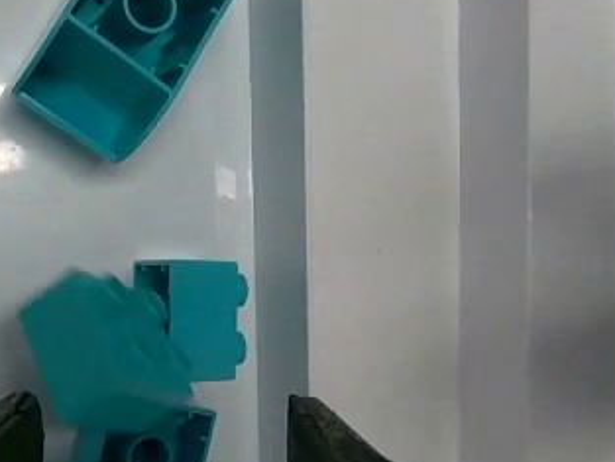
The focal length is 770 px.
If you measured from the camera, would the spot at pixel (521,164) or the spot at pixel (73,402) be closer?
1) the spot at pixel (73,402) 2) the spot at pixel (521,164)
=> 1
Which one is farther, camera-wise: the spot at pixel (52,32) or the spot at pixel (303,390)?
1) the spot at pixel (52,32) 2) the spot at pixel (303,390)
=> 2
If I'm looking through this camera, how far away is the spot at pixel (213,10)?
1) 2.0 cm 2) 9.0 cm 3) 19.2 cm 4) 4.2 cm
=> 3
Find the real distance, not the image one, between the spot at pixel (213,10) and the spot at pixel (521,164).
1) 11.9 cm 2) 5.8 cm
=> 1
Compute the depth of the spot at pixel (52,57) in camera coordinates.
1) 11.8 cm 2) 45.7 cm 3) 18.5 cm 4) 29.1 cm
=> 3
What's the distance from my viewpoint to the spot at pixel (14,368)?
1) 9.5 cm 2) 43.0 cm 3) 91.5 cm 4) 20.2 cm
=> 4
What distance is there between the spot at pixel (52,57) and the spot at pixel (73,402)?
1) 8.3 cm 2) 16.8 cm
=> 1
